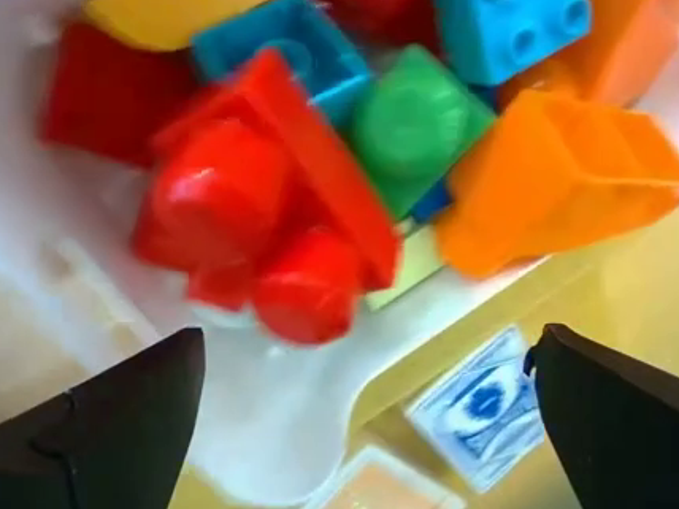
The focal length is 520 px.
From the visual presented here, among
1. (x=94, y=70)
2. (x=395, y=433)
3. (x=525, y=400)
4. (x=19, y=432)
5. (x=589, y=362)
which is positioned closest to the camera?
(x=19, y=432)

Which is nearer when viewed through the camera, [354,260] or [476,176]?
[354,260]

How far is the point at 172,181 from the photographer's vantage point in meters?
0.101

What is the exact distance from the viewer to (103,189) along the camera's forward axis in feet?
0.481

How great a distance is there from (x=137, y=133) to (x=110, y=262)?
37 mm

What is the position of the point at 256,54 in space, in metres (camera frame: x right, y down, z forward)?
(-0.018, -0.044, 0.111)

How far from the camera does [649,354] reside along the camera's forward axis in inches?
12.89

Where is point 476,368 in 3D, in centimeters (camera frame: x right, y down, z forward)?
(6.3, 5.3, 24.0)

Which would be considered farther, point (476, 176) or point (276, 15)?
point (476, 176)

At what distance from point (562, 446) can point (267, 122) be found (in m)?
0.085

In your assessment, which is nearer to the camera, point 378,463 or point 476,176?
point 476,176

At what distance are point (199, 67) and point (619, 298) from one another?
26.3 centimetres

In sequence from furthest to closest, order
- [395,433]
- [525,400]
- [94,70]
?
[525,400] → [395,433] → [94,70]

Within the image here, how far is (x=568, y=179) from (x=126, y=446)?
0.113m

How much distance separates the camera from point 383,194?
13.7cm

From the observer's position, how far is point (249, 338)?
168mm

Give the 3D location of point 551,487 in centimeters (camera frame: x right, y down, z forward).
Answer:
(12.3, 13.6, 30.1)

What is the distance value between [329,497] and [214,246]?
0.175 m

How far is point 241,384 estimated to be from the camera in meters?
0.154

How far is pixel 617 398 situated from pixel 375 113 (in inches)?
3.21

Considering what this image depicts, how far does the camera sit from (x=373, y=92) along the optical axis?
0.416ft

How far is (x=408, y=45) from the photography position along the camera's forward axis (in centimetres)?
14.0

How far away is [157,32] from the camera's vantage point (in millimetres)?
118
